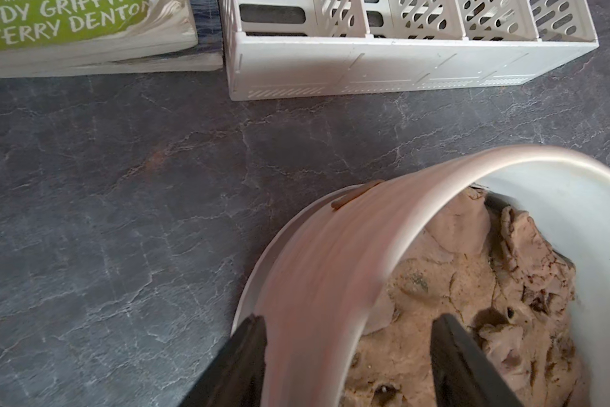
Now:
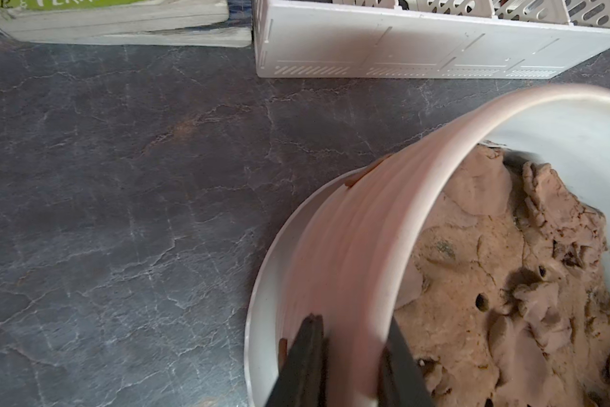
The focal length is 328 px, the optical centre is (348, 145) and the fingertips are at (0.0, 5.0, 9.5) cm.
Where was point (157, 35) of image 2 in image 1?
[123, 65]
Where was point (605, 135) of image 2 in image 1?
[579, 193]
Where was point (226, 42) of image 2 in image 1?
[197, 67]
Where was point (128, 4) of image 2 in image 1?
[89, 39]
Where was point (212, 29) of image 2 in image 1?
[181, 56]
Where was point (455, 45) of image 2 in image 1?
[428, 64]
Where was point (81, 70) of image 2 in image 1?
[43, 104]
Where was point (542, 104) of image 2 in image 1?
[523, 163]
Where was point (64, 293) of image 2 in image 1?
[39, 339]
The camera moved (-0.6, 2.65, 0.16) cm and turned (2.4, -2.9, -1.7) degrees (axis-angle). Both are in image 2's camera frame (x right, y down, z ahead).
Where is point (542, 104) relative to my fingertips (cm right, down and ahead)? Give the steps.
Same point in image 1: (523, 163)
Lens distortion: small
Without the rotation = (523, 163) rotated by (-2.4, 2.9, 1.7) degrees = (545, 183)
Disparity in y = 183 - 104 = 79 px
Pixels from centre = 183 - 145 = 38 px
Depth = (focal length · move down - pixels from centre · move ahead) / disparity = (328 · 2.65 - 38 · 0.16) / 79 = (869.2 - 6.08) / 79 = 863.12 / 79 = 10.9 cm
Right of the camera = (x - centre x) · depth / focal length = (542 - 348) · 10.9 / 328 = 6.4 cm
Down from the camera = (y - centre y) · depth / focal length = (104 - 145) · 10.9 / 328 = -1.4 cm
Offset = (right, down, depth) - fingertips = (6.4, -1.4, 10.9) - (0.0, 5.0, 9.5) = (6.4, -6.4, 1.4) cm
Between the fingers? no
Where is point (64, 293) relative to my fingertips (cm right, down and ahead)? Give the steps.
Same point in image 1: (39, 339)
Lens distortion: small, but non-square pixels can throw off triangulation
Depth ≈ 19.4 cm
Right of the camera ≈ -16.9 cm
Down from the camera ≈ 8.2 cm
Offset = (right, down, depth) - fingertips = (-16.9, 8.2, 19.4) - (0.0, 5.0, 9.5) = (-16.9, 3.2, 9.9) cm
Between the fingers? no
